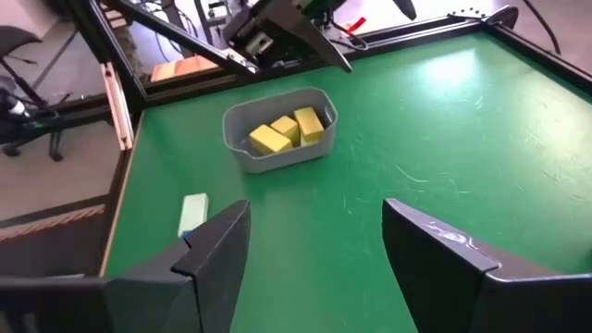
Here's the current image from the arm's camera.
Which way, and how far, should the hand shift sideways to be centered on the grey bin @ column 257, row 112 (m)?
That's 0.068m left.
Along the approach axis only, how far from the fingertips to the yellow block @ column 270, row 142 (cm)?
31.1cm along the approach axis.
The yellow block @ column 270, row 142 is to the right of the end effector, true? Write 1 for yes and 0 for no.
0
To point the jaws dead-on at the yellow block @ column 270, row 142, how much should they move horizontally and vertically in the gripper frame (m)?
It's 0.045m left and 0.064m down.
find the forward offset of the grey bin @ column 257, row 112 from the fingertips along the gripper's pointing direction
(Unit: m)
0.361m in the pointing direction.
